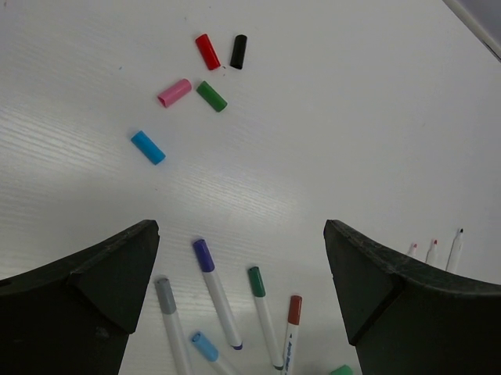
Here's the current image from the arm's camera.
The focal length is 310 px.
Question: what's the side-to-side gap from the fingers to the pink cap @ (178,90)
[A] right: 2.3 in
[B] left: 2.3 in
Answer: B

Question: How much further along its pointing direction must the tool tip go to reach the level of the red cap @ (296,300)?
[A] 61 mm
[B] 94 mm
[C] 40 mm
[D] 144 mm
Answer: C

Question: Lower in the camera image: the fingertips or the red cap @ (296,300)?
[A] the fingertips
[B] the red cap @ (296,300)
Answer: B

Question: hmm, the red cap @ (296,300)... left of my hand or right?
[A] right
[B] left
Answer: A

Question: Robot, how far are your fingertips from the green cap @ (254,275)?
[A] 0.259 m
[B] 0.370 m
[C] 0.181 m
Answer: C

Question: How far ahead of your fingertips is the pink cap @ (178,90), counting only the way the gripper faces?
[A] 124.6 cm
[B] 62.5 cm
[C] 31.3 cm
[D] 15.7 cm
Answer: D

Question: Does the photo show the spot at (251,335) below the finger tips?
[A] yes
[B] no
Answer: A

